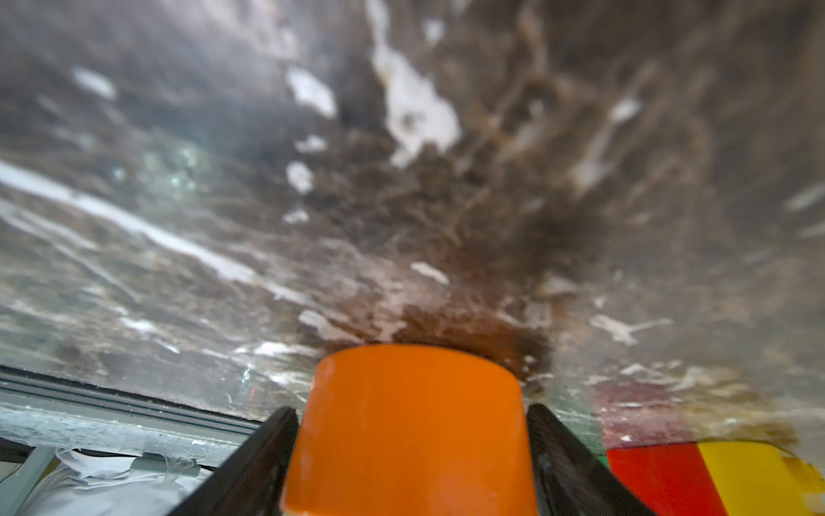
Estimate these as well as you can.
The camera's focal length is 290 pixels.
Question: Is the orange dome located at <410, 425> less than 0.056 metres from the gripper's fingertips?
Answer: yes

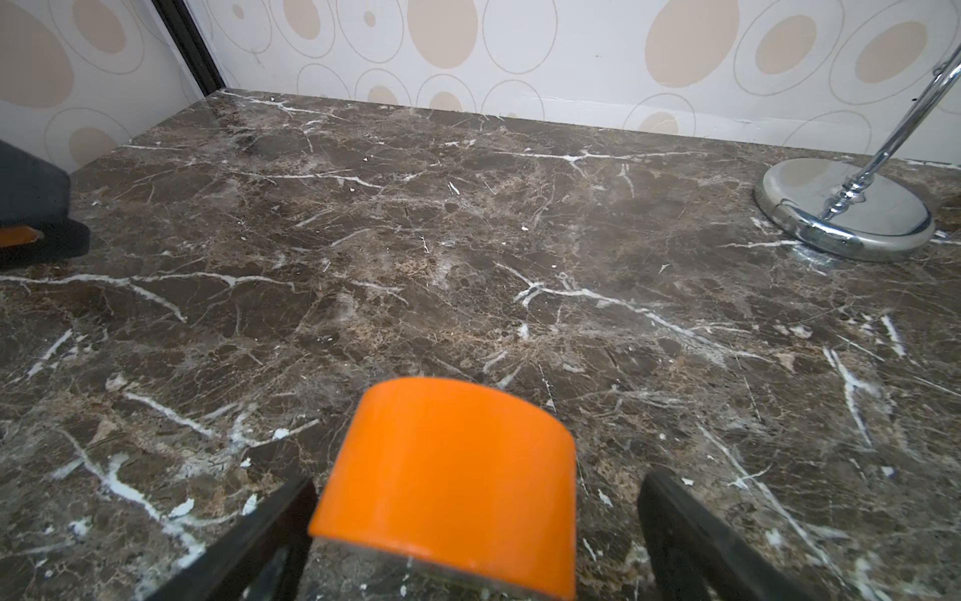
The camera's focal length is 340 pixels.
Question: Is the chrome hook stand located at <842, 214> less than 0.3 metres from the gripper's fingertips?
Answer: no

